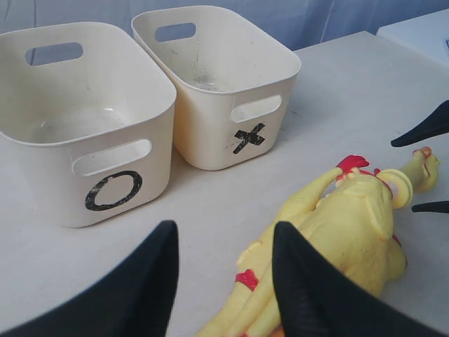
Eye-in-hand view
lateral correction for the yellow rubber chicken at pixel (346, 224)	right
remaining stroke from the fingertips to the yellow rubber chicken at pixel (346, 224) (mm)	131
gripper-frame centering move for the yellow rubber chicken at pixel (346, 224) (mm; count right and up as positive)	93, -74
